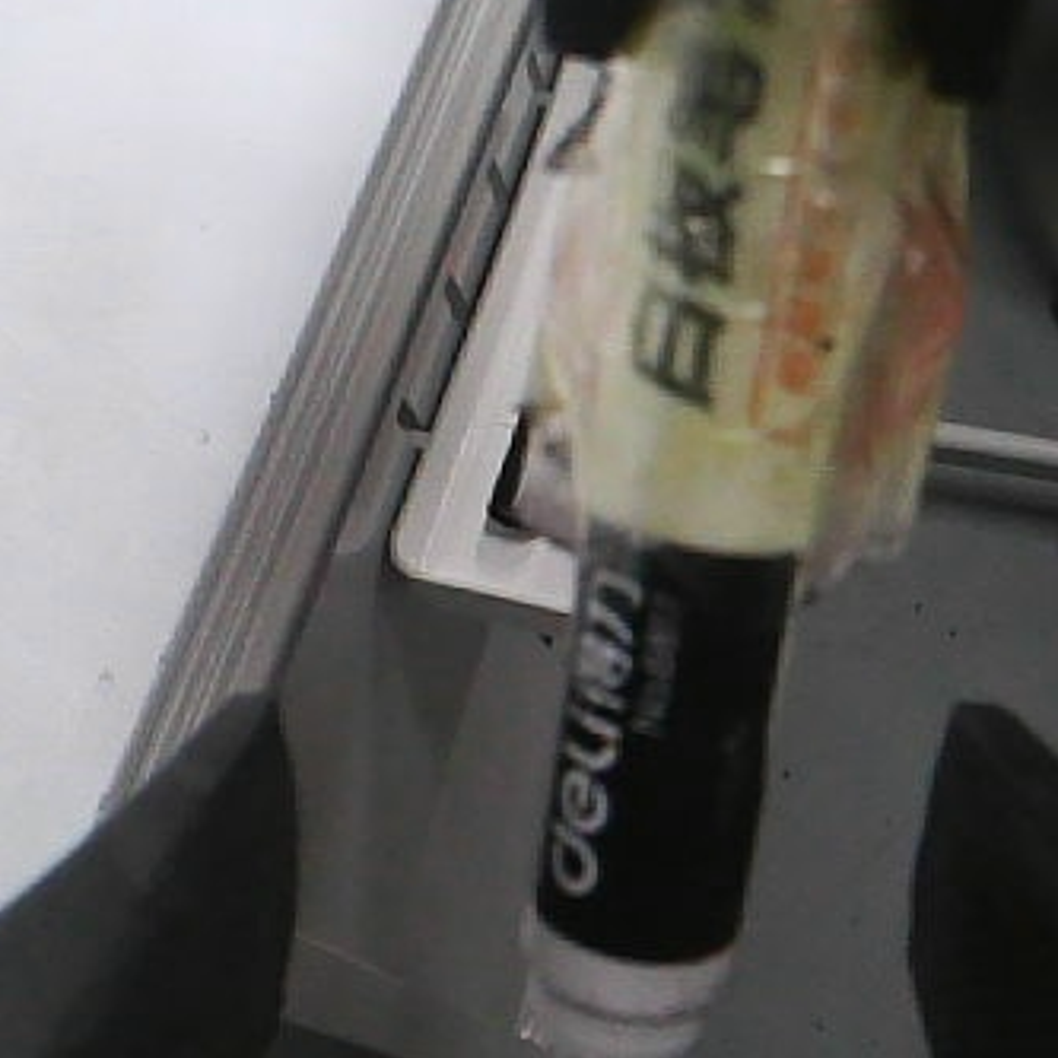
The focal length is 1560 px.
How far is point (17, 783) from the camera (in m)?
0.24
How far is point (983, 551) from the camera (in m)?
1.11
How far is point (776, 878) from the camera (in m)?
1.03
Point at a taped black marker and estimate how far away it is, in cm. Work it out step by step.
Location: (675, 627)
Edges: (626, 959), (691, 551)
Size in the image = √((691 − 626)² + (959 − 551)²) = 413 px
Physical size ≈ 2.7 cm
Depth = focal length × physical size / size in the image = 1560 × 2.7 / 413 = 10.2 cm
